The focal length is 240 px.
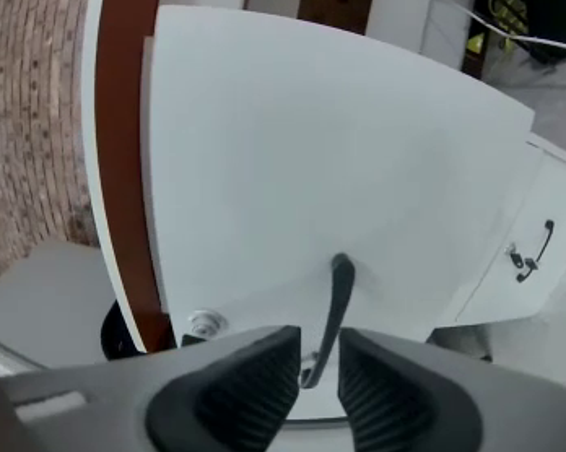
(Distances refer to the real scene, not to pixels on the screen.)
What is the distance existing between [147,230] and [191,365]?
0.732 ft

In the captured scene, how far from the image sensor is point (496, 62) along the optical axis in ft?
1.605

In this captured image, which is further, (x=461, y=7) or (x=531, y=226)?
(x=461, y=7)

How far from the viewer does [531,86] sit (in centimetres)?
38.6

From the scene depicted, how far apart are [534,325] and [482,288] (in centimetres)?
30.2

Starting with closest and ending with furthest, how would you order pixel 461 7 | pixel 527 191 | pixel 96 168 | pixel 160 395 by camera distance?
pixel 160 395, pixel 96 168, pixel 527 191, pixel 461 7

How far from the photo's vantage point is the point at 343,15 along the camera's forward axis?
57.2 cm

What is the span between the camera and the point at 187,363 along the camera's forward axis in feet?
0.249

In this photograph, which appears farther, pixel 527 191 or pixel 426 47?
pixel 426 47

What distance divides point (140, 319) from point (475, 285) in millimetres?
461

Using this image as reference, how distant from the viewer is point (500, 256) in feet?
0.938

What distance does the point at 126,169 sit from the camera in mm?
202

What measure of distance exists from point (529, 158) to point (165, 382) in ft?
1.269

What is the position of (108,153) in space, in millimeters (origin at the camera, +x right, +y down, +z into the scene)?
(-139, -54, 173)

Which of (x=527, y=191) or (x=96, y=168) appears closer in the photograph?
(x=96, y=168)

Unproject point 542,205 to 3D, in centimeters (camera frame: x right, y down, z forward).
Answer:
(37.0, -2.2, 24.2)

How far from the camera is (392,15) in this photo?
45.6cm

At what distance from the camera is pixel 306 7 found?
568 mm

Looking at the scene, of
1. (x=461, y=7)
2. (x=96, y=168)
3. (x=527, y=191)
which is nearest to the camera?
(x=96, y=168)

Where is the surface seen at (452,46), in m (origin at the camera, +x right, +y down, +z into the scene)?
(0.503, -0.545, 0.530)

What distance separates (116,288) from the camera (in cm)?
22.6

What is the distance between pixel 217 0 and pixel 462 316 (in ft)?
1.773

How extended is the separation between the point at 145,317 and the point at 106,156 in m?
0.192
